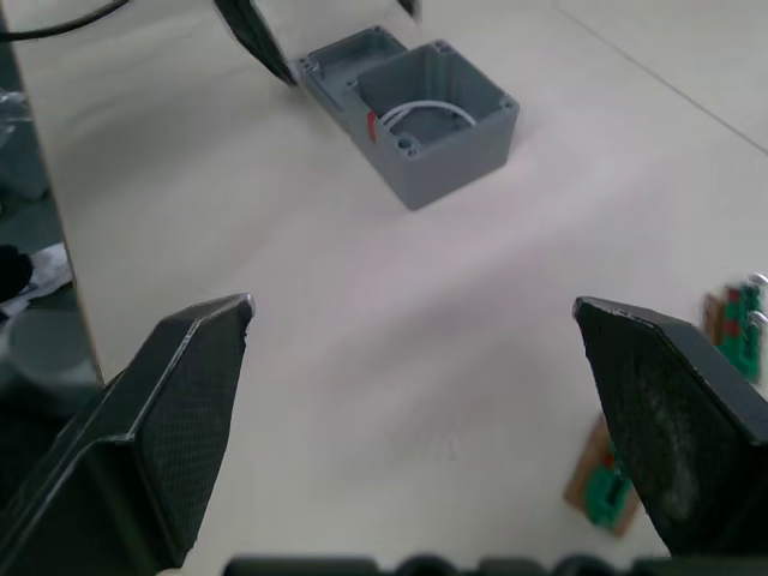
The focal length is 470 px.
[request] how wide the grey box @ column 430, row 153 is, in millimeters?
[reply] About 81 mm, judging by the image.
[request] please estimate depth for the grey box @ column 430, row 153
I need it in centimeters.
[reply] Somewhere near 24.0 cm.
